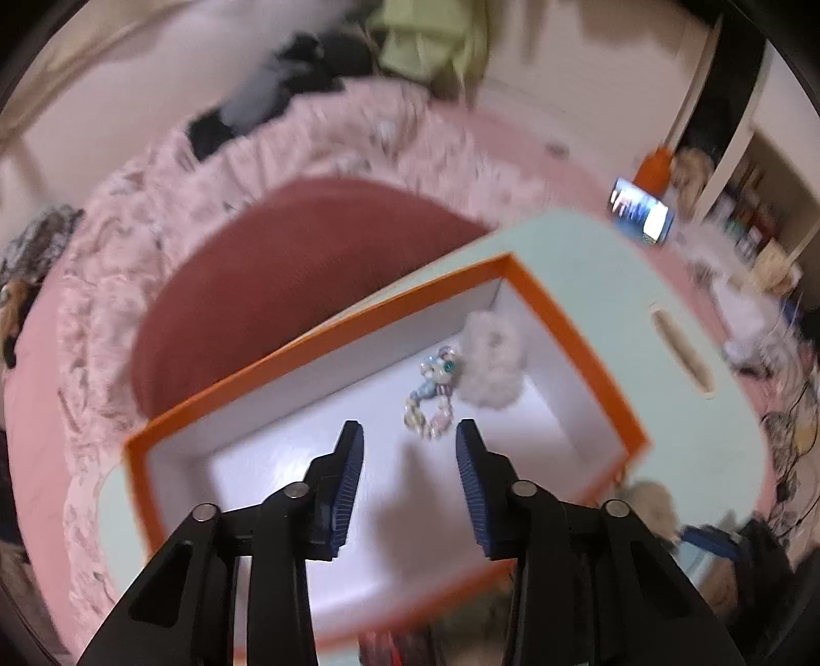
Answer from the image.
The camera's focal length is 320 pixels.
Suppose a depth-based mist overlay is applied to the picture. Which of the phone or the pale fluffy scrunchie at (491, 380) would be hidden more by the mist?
The phone
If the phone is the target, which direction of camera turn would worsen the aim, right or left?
Left
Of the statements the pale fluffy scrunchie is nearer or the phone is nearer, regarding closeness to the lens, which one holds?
The pale fluffy scrunchie is nearer
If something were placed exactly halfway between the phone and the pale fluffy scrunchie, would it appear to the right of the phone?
No
